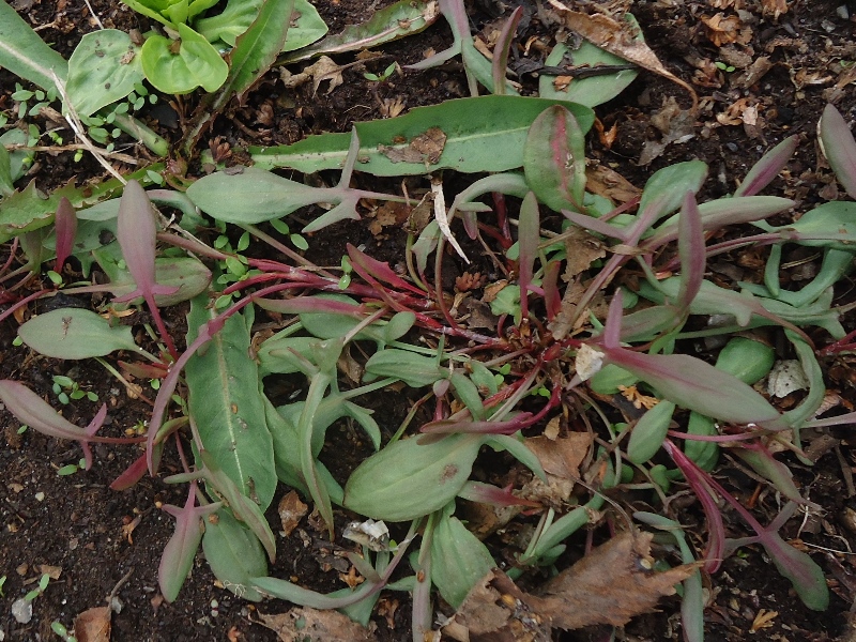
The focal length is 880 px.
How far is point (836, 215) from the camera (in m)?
0.184
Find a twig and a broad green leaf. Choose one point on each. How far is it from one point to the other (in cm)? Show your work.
Twig: at (79, 130), depth: about 20.0 cm
Broad green leaf: at (399, 136), depth: about 19.4 cm
Offset across the image: about 7.3 cm
Depth offset = 20.0 - 19.4 = 0.6 cm
Straight-line distance = sqrt(offset across the image^2 + depth offset^2) = sqrt(7.3^2 + 0.6^2) = 7.3 cm
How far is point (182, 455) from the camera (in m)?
0.190
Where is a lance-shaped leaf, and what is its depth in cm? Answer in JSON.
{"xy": [687, 380], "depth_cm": 15.7}
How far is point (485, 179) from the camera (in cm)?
18.6
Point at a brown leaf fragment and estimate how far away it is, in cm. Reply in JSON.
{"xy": [608, 584], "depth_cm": 17.4}
